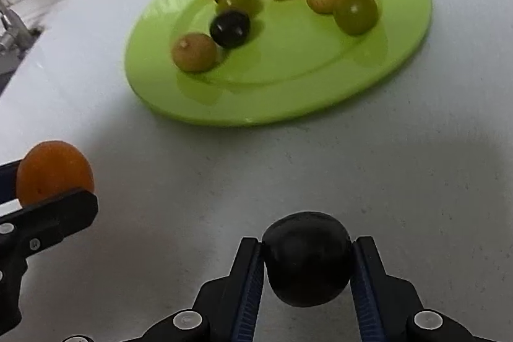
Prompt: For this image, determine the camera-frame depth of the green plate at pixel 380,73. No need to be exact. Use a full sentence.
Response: From where the picture was taken, the green plate at pixel 380,73 is about 7 inches away.

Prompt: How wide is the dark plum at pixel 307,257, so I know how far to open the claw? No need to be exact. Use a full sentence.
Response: The width across the dark plum at pixel 307,257 works out to 1 inch.

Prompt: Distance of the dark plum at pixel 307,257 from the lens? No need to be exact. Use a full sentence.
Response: Along the camera's viewing axis, the dark plum at pixel 307,257 is 4 inches out.

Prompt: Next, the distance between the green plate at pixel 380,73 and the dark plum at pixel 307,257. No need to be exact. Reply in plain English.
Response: Straight-line distance, the green plate at pixel 380,73 to the dark plum at pixel 307,257: 5 inches.

